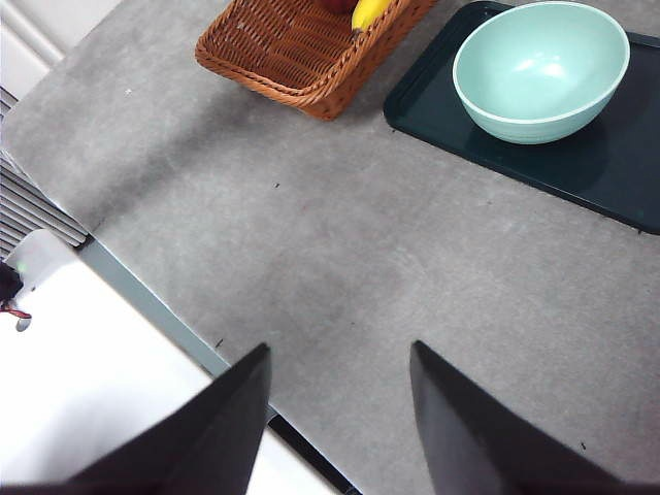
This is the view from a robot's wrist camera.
Prompt: The spot at pixel column 333, row 199 or the spot at pixel column 197, row 441, which one's closer?
Response: The spot at pixel column 197, row 441.

Prompt: In three-dimensional space, how far apart are the spot at pixel column 164, row 428 and the spot at pixel column 494, row 382?
Response: 10.6 inches.

Prompt: What's the depth to the spot at pixel column 494, row 382?
Response: 12.1 inches.

Prompt: How far back from the lens is the spot at pixel column 429, row 77?
Response: 17.4 inches.

Prompt: Tell me how far into the scene the spot at pixel column 139, row 458 sits, measured from the camera.
Response: 2.9 inches.

Prompt: The spot at pixel column 139, row 458 from the spot at pixel column 133, row 427, distance?
Response: 13.9 inches.

Prompt: Quick one: depth of the spot at pixel column 164, row 428?
Response: 3.2 inches.

